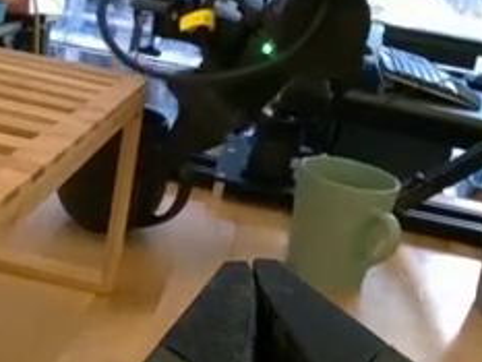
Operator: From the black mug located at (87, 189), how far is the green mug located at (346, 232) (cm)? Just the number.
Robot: 22.9
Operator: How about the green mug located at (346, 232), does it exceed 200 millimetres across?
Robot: no
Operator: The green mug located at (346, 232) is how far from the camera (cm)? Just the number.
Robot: 57.7
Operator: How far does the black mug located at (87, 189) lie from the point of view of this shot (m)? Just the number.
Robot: 0.597
